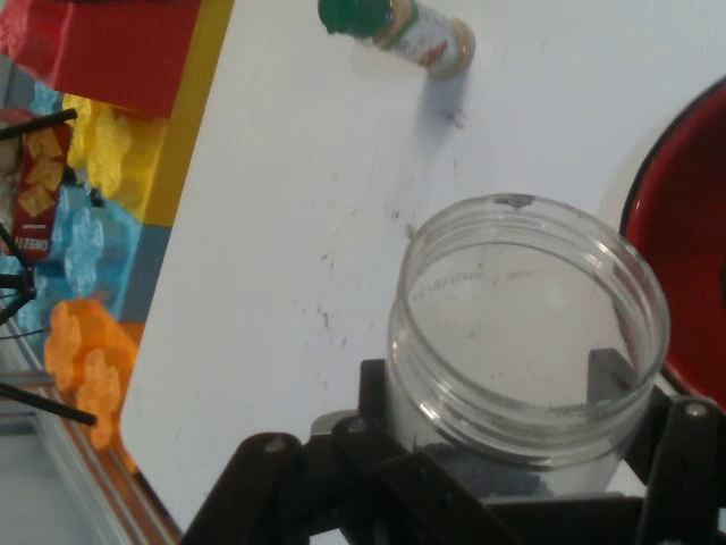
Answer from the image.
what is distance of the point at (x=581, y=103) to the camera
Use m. Around 0.379m.
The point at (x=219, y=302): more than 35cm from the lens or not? yep
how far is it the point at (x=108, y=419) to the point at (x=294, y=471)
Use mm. It comes to 830mm.
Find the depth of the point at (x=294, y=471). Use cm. Its depth is about 12.7cm.
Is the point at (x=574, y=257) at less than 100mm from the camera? nope
